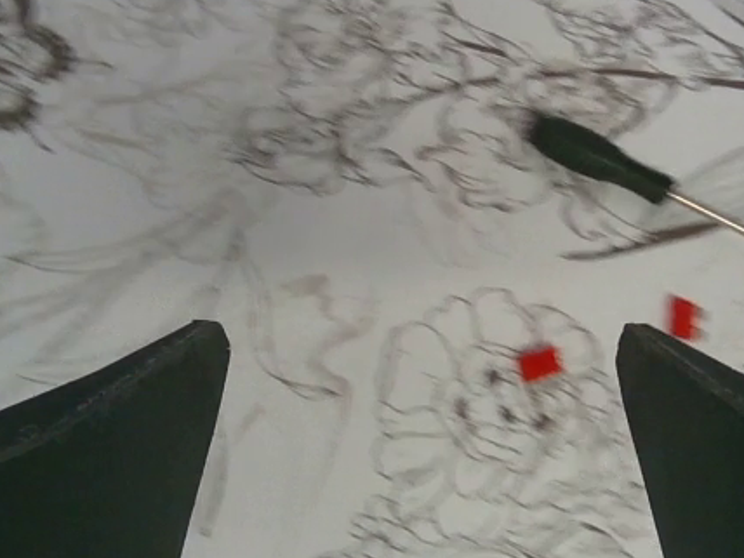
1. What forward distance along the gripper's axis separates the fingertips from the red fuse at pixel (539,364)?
about 7.3 centimeters
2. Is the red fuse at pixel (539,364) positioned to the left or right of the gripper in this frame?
right
